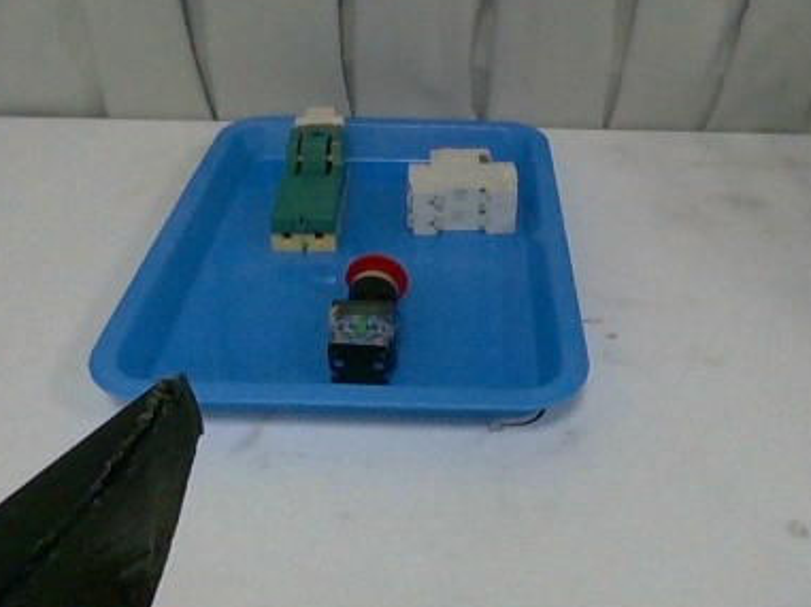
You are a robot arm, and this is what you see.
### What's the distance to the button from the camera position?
I'd estimate 48.4 centimetres.

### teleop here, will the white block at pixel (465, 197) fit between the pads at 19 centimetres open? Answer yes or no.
Yes.

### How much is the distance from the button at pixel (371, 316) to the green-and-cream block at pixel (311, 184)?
Straight line: 17.0 centimetres.

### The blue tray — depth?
Around 52.5 centimetres.

